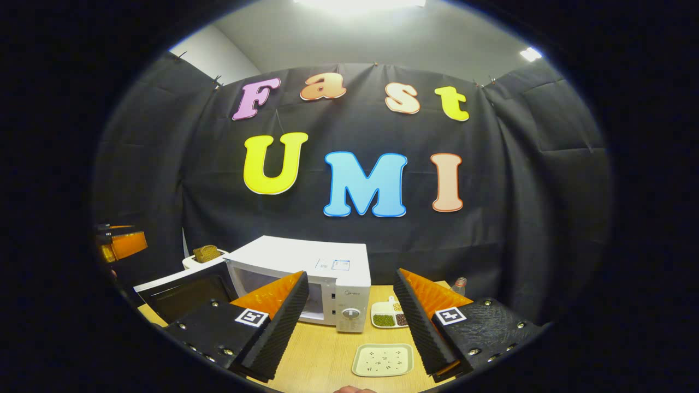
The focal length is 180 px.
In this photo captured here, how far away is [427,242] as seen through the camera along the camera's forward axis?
2.180 ft

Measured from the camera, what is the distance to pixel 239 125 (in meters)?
0.68

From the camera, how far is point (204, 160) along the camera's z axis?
2.173 feet

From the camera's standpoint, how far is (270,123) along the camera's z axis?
2.247 feet

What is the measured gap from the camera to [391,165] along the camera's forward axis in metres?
0.68

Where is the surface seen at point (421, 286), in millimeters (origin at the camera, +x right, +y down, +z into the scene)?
(53, 74, 108)

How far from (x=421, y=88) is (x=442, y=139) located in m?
0.36

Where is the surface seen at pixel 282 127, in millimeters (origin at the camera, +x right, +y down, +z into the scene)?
(-312, -373, 688)

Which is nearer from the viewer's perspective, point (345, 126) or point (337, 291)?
point (337, 291)

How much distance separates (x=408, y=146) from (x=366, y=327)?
2.589 feet

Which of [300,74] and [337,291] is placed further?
[300,74]

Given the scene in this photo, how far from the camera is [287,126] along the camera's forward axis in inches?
27.11

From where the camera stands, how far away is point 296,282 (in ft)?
0.40

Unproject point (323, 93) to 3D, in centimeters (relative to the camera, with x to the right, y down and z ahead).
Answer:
(-13.4, -59.0, 69.0)

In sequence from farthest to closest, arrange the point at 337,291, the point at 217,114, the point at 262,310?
the point at 217,114
the point at 337,291
the point at 262,310

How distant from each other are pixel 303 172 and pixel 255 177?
0.23 meters

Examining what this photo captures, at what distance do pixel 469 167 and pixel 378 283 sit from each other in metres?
0.72

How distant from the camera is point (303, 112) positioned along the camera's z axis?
0.69 metres

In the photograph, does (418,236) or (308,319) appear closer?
(308,319)

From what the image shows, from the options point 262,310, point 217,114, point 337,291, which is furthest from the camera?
point 217,114

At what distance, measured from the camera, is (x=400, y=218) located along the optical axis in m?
0.68

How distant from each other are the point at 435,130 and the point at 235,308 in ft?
2.90

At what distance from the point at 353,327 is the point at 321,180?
601mm
